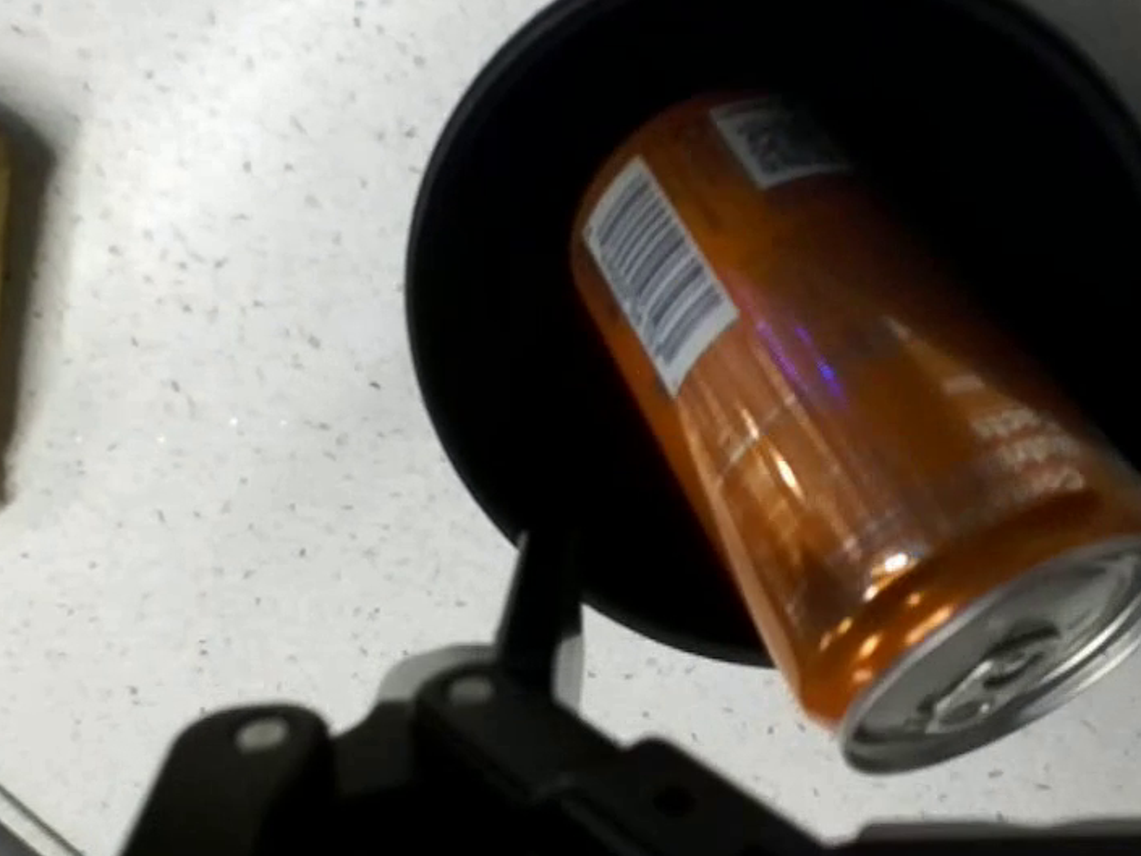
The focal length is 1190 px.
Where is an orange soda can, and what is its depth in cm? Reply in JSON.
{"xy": [869, 415], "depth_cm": 15.0}
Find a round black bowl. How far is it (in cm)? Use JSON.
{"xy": [496, 303], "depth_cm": 20.0}
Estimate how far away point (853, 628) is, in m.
0.142
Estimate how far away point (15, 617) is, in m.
0.329
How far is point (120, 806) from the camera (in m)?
0.358
